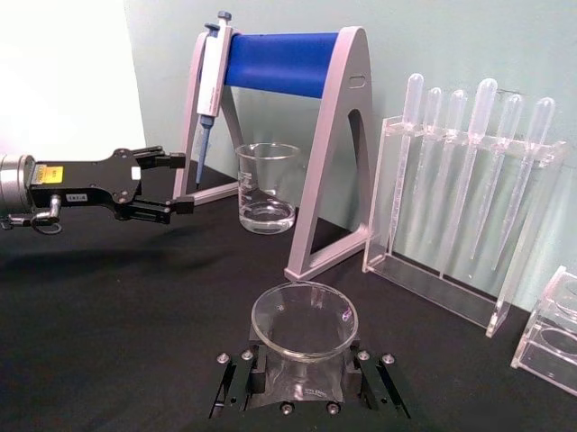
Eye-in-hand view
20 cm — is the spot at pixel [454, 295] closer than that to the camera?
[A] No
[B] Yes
A
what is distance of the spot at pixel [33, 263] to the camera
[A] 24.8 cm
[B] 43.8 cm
B
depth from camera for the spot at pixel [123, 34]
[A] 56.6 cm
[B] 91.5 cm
B
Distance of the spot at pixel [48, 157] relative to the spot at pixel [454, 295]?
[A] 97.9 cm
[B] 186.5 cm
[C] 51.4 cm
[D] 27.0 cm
A
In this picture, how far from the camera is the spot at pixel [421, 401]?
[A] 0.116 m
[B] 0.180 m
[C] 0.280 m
C
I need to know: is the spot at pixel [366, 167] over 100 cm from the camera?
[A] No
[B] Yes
A
